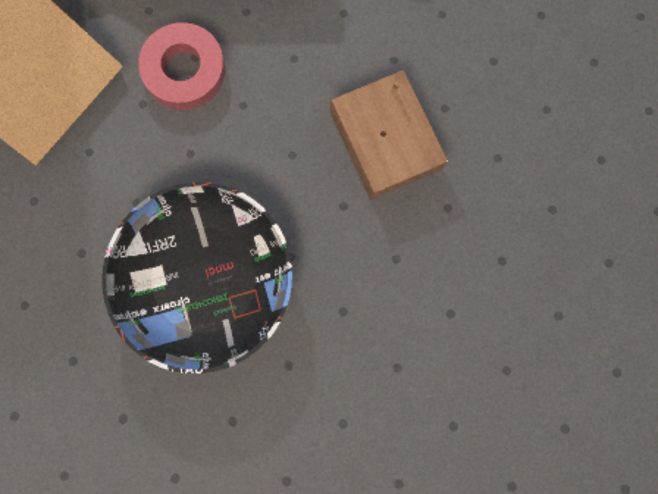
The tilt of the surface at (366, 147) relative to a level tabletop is 0°.
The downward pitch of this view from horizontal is 83°.
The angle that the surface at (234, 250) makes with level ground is 0°.
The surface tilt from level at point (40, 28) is 34°.
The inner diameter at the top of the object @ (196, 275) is 13.1 centimeters.
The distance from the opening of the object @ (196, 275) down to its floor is 3.8 centimeters.
